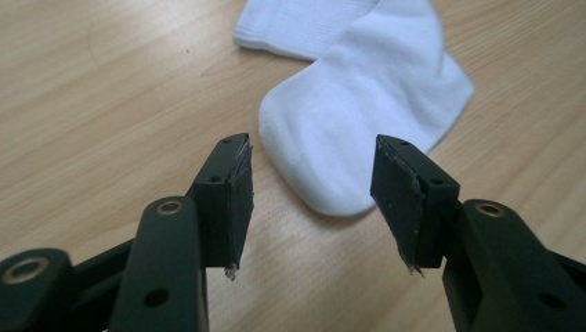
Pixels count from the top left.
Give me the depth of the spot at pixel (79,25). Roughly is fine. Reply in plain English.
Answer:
About 20 cm from the camera.
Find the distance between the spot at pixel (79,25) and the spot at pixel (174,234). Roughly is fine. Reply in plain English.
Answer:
My estimate is 21 cm.
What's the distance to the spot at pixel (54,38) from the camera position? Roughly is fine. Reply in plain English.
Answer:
About 20 cm.
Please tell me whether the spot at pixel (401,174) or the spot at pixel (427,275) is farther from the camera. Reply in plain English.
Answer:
The spot at pixel (427,275), it's more distant.
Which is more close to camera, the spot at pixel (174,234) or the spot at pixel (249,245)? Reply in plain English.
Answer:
The spot at pixel (174,234) is closer to the camera.
